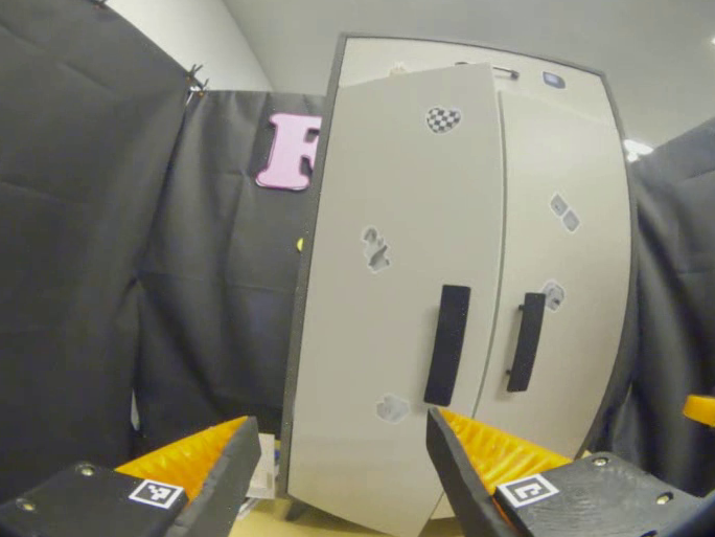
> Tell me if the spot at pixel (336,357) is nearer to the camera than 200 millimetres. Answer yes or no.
No.
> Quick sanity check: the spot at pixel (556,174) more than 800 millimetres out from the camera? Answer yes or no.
No.
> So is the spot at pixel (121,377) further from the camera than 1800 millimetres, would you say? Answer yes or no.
No.
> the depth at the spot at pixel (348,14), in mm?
1578 millimetres.
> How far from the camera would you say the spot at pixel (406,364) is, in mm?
432 millimetres.
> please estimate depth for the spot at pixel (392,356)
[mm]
442 millimetres.
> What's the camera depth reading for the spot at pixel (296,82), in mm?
2477 millimetres.
